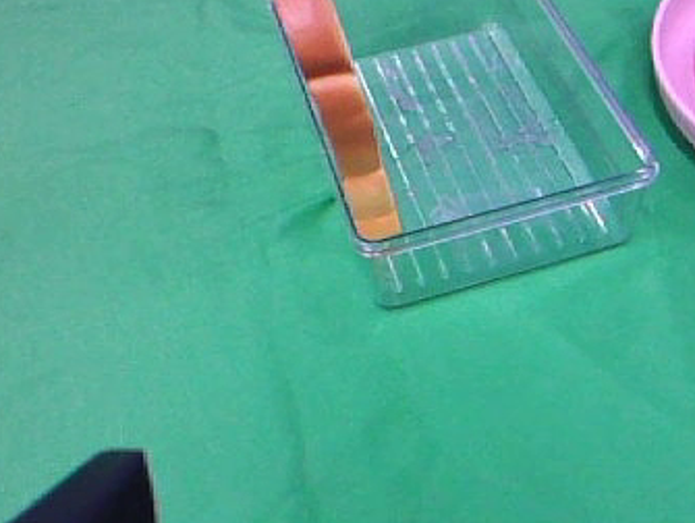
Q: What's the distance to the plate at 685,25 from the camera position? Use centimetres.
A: around 52.4 cm
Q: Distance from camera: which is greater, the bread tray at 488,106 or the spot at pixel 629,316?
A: the bread tray at 488,106
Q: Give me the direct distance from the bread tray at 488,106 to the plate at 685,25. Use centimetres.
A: around 11.3 cm
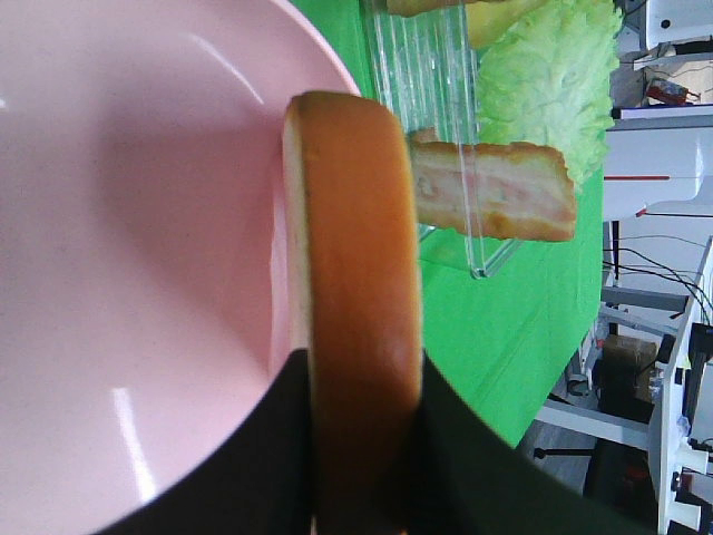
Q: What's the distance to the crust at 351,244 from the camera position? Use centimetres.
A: around 8.8 cm
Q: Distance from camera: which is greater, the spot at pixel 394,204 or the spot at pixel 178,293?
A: the spot at pixel 178,293
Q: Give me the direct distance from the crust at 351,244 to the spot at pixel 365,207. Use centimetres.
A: around 0.7 cm
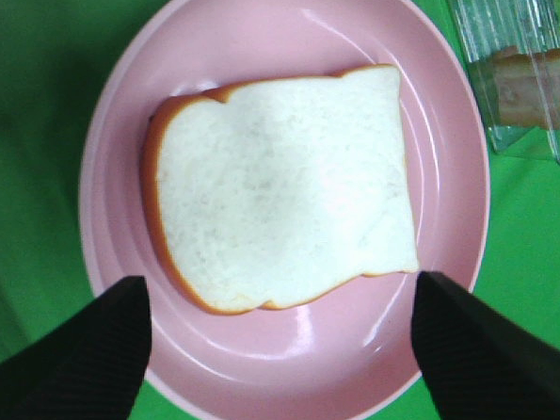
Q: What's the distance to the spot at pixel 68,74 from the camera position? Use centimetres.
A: around 17.7 cm
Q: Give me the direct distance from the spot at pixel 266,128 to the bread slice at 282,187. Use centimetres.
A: around 2.7 cm
